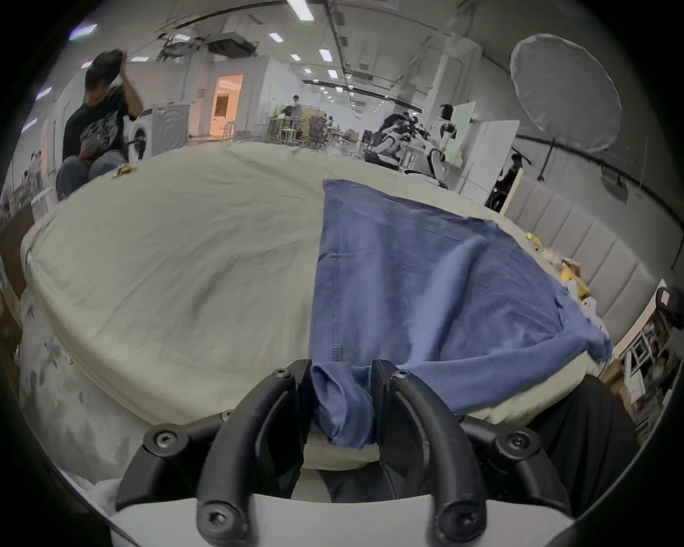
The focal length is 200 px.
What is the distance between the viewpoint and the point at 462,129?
2.889 meters

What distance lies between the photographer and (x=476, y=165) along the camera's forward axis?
2.522m

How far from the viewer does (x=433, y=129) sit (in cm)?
222.2
